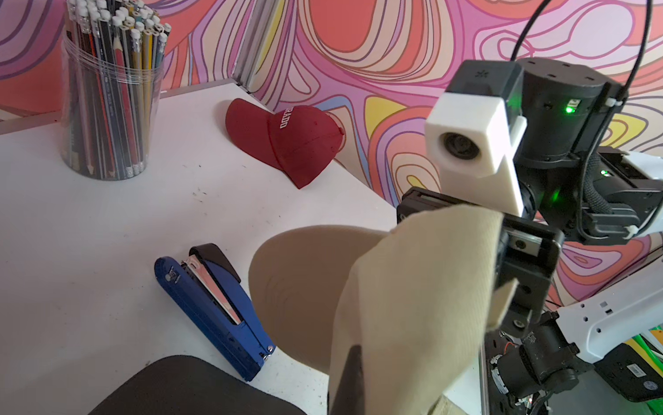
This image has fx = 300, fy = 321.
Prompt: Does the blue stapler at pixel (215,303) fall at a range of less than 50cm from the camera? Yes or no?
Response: yes

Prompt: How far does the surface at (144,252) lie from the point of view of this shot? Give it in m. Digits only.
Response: 0.369

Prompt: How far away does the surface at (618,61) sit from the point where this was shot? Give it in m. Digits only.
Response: 0.467

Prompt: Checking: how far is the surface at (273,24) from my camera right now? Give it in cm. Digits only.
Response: 69.3

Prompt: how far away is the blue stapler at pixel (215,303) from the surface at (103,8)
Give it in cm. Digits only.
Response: 28.6

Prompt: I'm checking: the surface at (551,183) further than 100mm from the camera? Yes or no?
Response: yes

